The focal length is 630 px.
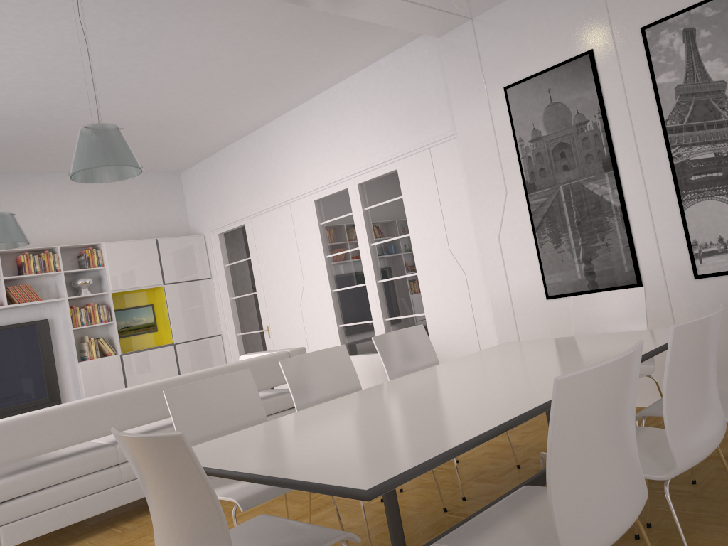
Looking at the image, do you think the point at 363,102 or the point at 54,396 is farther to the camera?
the point at 54,396

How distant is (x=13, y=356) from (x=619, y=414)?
7571 mm

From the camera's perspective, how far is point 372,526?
10.8 feet

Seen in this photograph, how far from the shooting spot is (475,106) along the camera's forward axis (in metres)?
5.42

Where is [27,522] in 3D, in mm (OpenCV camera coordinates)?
(-2005, 1567, 3754)

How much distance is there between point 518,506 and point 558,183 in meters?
3.47

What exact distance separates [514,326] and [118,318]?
550 centimetres

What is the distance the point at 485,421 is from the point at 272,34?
14.0ft

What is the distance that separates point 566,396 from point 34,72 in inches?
208

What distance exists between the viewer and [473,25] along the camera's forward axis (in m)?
5.37

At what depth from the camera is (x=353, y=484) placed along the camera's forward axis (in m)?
1.60

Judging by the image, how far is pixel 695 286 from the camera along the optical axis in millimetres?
4291

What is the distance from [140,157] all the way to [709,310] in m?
6.84

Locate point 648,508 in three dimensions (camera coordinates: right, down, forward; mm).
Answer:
(1204, 1053, 2666)

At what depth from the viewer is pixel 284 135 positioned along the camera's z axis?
7.62 metres

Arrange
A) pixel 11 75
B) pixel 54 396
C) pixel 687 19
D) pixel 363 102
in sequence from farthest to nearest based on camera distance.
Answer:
pixel 54 396
pixel 363 102
pixel 11 75
pixel 687 19

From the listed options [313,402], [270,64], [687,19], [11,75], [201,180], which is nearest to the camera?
[313,402]

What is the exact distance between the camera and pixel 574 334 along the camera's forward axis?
156 inches

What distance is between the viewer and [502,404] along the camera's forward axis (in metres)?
2.22

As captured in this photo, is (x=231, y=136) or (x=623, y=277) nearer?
(x=623, y=277)

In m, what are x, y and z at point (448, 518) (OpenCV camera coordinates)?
(0.43, 1.31, 3.19)

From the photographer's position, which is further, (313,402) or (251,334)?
(251,334)

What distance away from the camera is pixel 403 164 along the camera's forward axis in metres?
6.30
